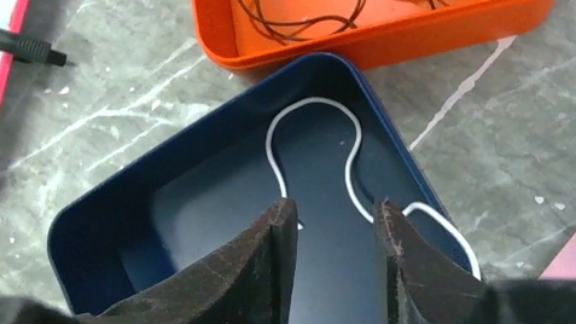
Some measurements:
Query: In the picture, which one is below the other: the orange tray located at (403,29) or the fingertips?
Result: The fingertips appear below the orange tray located at (403,29) in the picture.
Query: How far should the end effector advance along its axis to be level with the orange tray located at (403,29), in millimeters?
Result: 121 millimeters from the fingertips.
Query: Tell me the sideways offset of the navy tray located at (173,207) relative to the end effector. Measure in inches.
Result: Estimate: 4.1 inches left.
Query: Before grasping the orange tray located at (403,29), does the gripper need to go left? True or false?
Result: false
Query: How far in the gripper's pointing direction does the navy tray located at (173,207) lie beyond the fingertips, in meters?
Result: Around 0.093 meters forward.
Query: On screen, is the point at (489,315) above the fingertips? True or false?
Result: False.
